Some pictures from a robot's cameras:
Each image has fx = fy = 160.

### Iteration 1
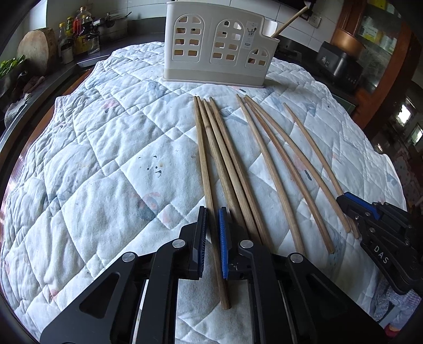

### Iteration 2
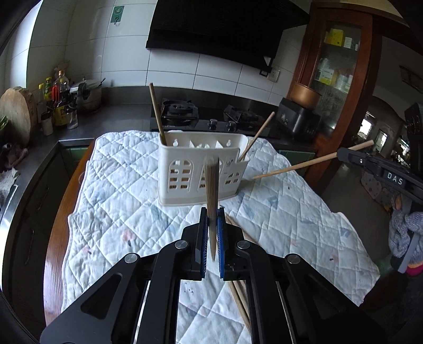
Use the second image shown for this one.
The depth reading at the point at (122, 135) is 0.530 metres.
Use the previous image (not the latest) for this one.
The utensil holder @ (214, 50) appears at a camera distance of 0.205 metres.
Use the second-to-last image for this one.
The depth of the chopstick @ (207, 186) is 0.137 metres.
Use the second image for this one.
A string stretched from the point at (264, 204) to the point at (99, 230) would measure 0.392 metres.
